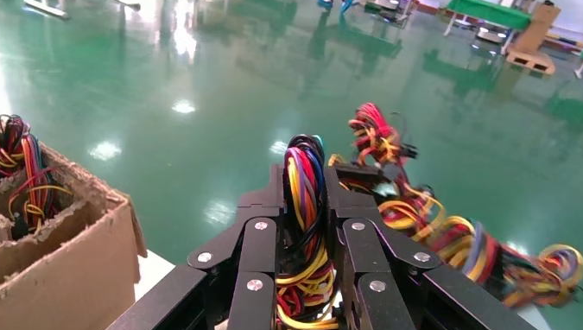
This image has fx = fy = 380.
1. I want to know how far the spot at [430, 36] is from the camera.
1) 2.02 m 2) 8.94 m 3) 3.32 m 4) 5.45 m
4
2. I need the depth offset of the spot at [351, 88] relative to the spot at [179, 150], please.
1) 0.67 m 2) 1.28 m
2
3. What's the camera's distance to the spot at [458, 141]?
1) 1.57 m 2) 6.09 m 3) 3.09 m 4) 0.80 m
3
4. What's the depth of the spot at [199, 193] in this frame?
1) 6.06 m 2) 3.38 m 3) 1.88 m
3
